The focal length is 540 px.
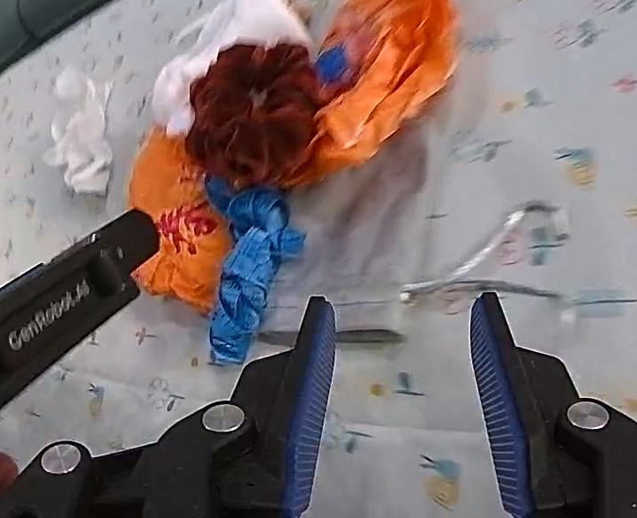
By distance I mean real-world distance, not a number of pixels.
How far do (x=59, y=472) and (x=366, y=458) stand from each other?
0.149m

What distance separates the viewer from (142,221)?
8.07 inches

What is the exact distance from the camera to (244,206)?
23.9cm

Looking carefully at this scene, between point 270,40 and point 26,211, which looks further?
point 26,211

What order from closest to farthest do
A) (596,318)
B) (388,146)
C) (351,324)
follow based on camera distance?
(596,318)
(351,324)
(388,146)

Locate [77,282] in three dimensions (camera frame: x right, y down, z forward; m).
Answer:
(-0.065, 0.008, 0.137)

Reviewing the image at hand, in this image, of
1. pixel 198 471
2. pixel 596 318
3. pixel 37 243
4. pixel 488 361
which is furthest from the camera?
pixel 37 243

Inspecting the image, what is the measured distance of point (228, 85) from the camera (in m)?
0.242

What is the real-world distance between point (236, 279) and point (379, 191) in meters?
0.073

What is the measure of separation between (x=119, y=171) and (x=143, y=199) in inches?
3.58

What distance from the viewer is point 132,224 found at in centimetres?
19.9

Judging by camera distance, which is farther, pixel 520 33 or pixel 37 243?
pixel 37 243

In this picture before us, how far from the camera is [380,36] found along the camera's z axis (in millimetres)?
248

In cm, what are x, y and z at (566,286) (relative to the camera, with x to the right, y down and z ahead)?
(9.0, 1.2, 18.8)

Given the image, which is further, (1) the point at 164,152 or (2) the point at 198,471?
(1) the point at 164,152

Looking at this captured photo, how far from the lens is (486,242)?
0.210 metres

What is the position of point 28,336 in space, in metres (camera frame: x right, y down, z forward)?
(-0.072, 0.021, 0.121)

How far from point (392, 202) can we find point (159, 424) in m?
0.157

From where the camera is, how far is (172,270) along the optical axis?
0.254 metres

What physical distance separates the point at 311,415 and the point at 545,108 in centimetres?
18.0

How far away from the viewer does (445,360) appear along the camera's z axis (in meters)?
0.202

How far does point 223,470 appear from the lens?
79 millimetres
